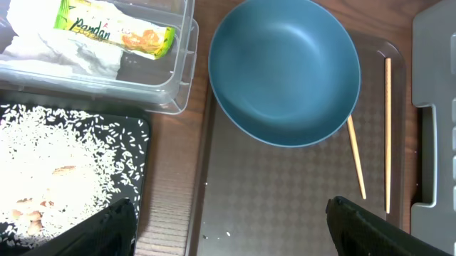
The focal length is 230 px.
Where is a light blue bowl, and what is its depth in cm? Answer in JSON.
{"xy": [286, 72], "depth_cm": 34.1}
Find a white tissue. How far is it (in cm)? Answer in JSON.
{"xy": [53, 52], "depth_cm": 26.9}
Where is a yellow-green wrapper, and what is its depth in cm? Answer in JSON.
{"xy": [92, 18], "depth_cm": 28.7}
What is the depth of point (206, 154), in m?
0.31
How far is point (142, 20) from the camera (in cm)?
30.5
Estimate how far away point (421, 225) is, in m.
0.33
